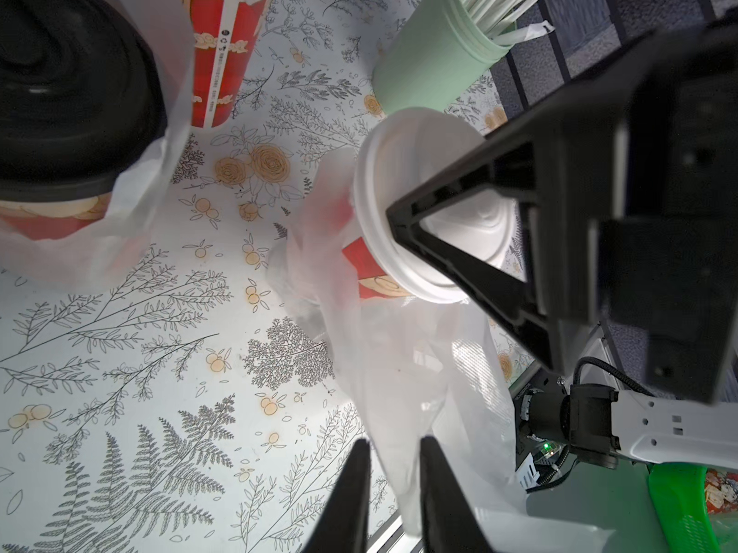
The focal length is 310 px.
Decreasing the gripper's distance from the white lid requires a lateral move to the right.
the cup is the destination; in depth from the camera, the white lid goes farther
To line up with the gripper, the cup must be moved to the left in this image.
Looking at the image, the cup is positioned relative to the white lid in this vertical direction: up.
